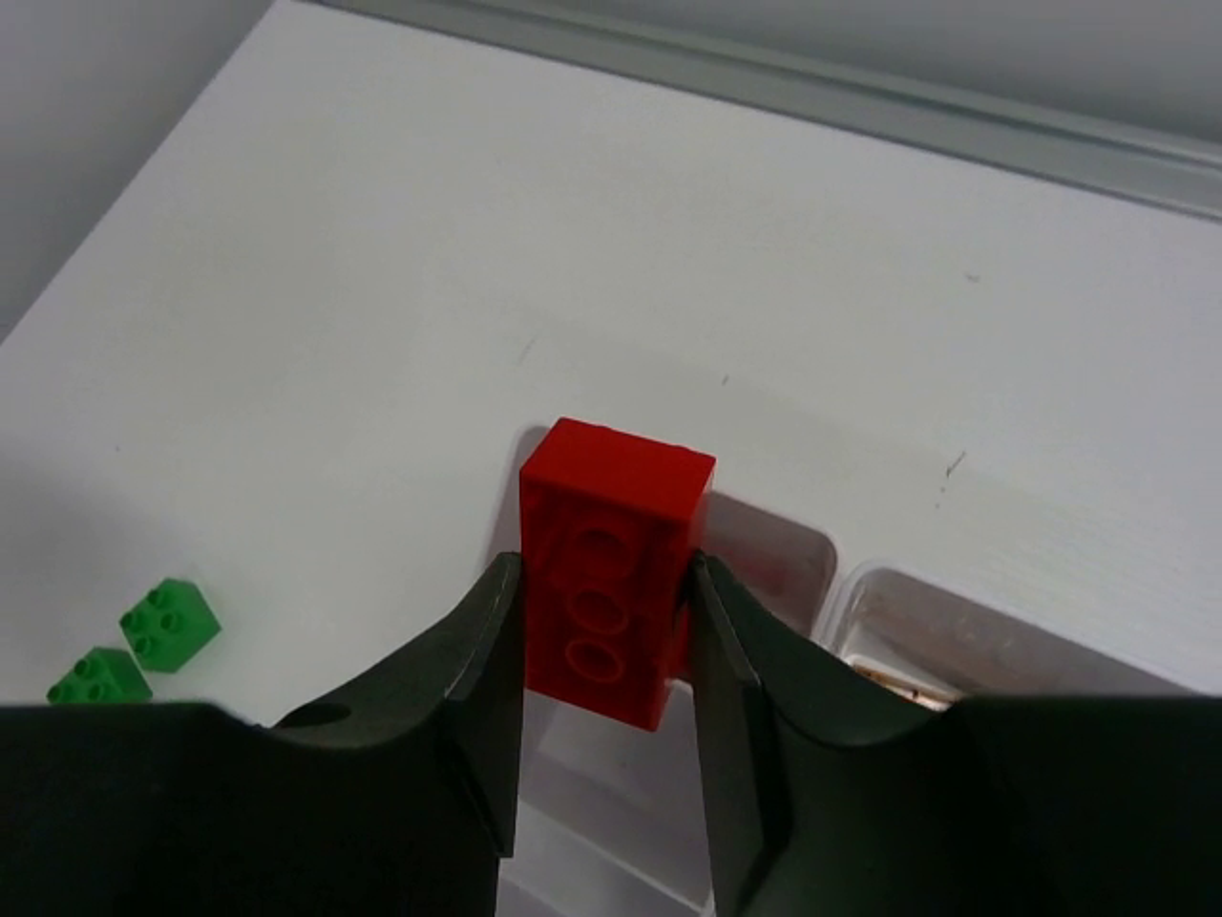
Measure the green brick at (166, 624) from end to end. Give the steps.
True size ≈ 3.5 cm
Edge pixels: (145, 599), (194, 655)
Size in the image = sqrt((194 - 145)^2 + (655 - 599)^2) = 74 px
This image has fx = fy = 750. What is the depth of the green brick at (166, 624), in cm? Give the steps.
Depth = focal length * true size / size in the image = 750 * 3.5 / 74 = 35.5 cm
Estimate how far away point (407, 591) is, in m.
0.349
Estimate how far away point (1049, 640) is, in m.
0.168
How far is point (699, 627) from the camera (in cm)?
12.9
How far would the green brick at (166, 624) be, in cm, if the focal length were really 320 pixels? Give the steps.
Depth = focal length * true size / size in the image = 320 * 3.5 / 74 = 15.1 cm
